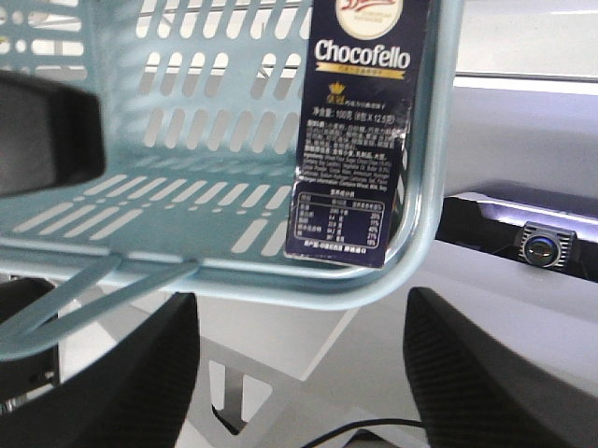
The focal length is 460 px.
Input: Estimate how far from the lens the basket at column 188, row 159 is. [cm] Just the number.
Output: 35.8
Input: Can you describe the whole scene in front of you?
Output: A pale blue-green plastic basket with slotted sides fills much of the view, and a dark Chocofello package with printed text lies inside it. Dark gripper fingers show at the bottom edge, and a dark, blurry shape juts in from the left. Behind the basket is a pale grey surface, with a small black device with a round lens-like front on the right.
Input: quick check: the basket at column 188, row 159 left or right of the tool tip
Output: left
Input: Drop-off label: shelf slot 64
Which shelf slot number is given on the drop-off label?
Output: Slot 64
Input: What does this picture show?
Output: It shows a dark Chocofello package inside a pale blue-green slotted plastic basket, seen past a robot's dark gripper fingers.
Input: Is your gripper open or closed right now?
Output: The gripper is open, with a wide gap between its two dark fingers.
